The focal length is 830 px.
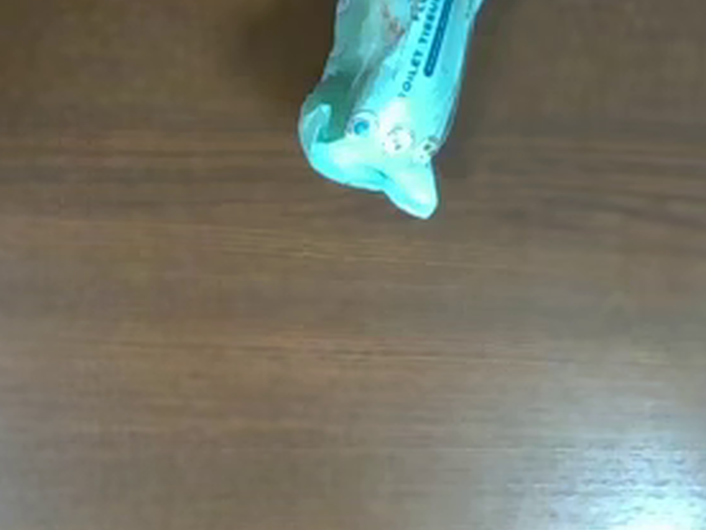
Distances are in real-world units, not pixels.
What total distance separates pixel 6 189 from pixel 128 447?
0.125m

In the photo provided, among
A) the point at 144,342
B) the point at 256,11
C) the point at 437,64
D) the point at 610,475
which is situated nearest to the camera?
the point at 437,64

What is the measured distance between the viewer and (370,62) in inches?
12.34

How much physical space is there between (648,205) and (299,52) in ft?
0.570

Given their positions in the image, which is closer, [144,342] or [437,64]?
[437,64]

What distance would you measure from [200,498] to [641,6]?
0.299 m

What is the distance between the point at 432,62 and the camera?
1.019 feet

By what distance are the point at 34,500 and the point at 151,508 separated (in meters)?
0.052

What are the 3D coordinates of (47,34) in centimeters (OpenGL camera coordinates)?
(-12.5, 9.5, -34.2)

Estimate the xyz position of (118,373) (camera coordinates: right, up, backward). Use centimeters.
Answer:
(-10.3, -4.8, -37.1)

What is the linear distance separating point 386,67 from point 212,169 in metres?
0.093

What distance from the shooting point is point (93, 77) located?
0.346m

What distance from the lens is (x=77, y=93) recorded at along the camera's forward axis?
34.7 centimetres

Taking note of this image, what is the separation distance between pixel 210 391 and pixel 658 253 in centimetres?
21.7

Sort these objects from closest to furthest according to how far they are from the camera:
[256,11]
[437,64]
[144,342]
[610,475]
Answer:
[437,64], [256,11], [144,342], [610,475]

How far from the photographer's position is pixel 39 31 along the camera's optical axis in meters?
0.341

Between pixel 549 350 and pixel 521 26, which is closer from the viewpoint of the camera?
pixel 521 26

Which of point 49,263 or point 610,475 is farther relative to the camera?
point 610,475

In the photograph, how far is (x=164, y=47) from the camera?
346 mm

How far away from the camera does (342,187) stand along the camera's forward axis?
0.364m

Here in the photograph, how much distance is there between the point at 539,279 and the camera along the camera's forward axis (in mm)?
380

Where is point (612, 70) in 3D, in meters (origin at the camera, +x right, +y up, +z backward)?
(0.117, 0.087, -0.365)

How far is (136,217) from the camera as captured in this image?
35.9 cm
